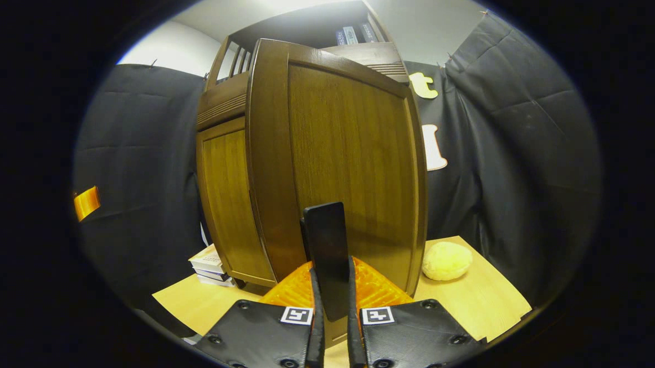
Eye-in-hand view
Check whether pixel (226,196) lies at a greater depth than pixel (192,117). Return a boolean.
=> false
How far into the scene is pixel (424,217), counting from the camera? I need it in centimeters. Digits only.
=> 30.0
From the camera, how far is pixel (203,196)? I need it in centimeters. Digits only.
=> 41.7
Tell me how far into the scene pixel (249,257) sits, measured from the camera. I need it in centimeters. Digits only.
=> 40.5
Where along the depth axis is pixel (458,136), counting from the camera? I need it in centimeters. Digits only.
=> 91.8
